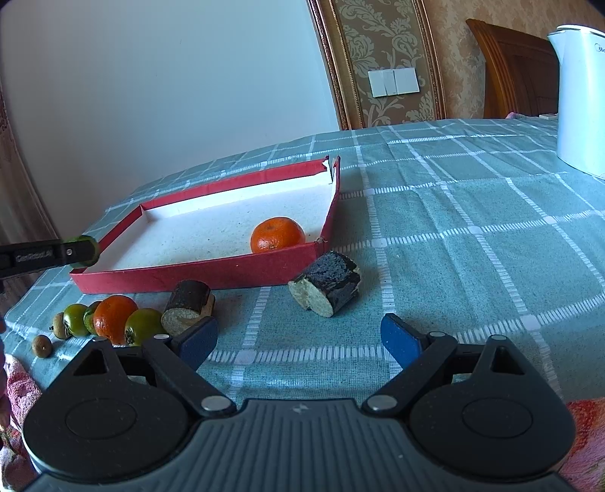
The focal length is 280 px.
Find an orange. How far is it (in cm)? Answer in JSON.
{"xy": [277, 234], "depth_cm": 22.3}
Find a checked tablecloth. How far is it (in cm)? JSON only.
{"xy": [472, 227], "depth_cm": 21.8}
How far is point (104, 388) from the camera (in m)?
0.052
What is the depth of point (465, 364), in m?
0.080
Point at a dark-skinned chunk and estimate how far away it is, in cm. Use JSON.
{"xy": [327, 283], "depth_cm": 16.6}
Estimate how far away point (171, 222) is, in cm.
39.1
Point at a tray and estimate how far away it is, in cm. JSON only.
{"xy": [211, 271], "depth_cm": 21.6}
